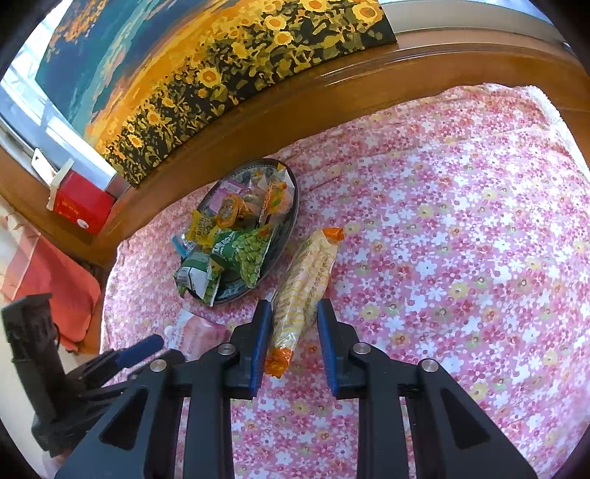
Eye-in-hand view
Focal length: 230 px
true distance point (226, 163) to point (379, 285) (cm): 23.7
point (184, 153) range from camera (cm): 26.9
point (379, 285) depth (cm): 14.7
point (277, 270) / point (184, 153) distance (cm): 21.7
camera proximity point (349, 304) vs point (277, 270): point (349, 304)
